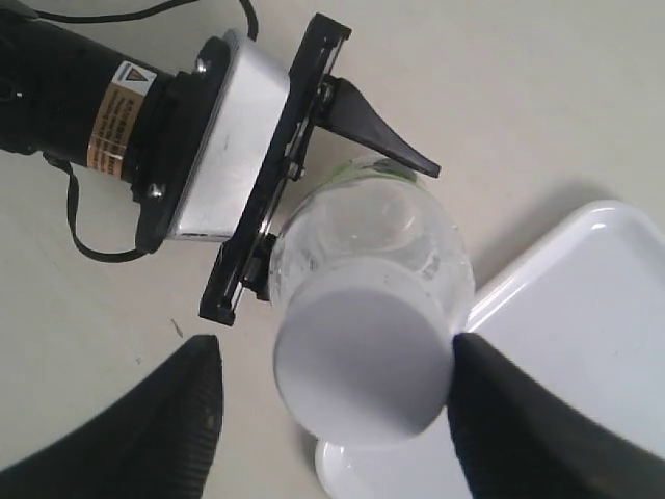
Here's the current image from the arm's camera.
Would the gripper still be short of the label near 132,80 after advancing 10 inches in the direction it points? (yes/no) no
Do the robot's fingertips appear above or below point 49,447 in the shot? above
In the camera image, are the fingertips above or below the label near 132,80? below
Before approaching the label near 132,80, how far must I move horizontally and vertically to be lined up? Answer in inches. 3.6 inches to the left, 2.2 inches up
